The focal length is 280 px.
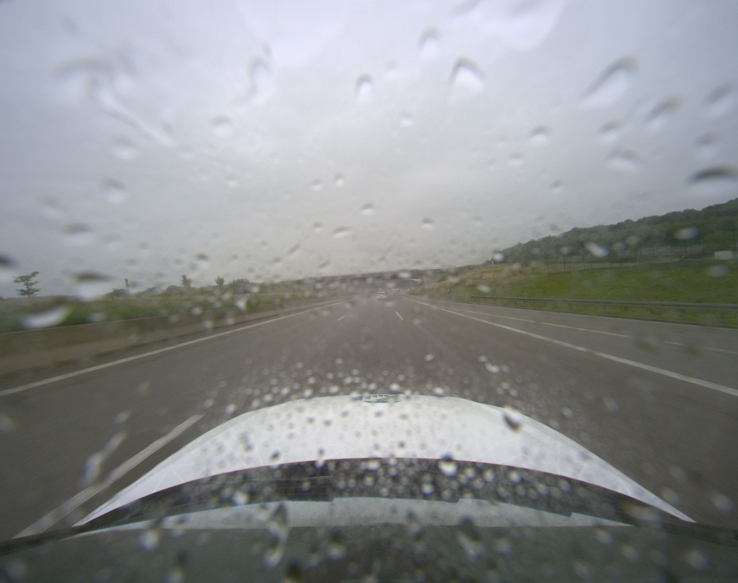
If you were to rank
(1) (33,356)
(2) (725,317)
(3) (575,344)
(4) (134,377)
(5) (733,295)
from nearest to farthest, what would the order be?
(4) (134,377) → (1) (33,356) → (3) (575,344) → (2) (725,317) → (5) (733,295)

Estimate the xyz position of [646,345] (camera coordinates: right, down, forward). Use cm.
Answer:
(722, 146, 731)

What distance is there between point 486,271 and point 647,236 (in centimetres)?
4250

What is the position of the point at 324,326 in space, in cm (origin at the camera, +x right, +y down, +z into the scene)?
(-228, 166, 1272)

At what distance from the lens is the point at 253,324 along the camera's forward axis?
524 inches

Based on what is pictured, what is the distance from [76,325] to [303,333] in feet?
19.7

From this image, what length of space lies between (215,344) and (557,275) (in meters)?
32.4

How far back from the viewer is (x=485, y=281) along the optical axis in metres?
44.6

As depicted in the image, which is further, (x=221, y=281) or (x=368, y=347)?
(x=221, y=281)

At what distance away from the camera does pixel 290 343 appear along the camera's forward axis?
8.38m

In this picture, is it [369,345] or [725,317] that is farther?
[725,317]

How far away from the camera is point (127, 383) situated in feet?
15.4

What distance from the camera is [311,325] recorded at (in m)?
12.7

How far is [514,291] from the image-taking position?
3240 cm

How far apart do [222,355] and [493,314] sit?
14987 mm

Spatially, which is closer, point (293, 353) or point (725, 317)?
point (293, 353)

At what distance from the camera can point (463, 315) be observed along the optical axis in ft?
54.6

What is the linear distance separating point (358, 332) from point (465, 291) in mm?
41243

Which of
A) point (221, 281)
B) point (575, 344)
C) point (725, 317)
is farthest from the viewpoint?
point (221, 281)

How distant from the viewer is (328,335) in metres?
9.66

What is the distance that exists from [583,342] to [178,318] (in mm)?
13336

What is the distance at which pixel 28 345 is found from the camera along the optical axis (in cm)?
573

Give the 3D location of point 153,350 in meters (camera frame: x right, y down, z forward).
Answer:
(-6.12, 1.67, 7.67)
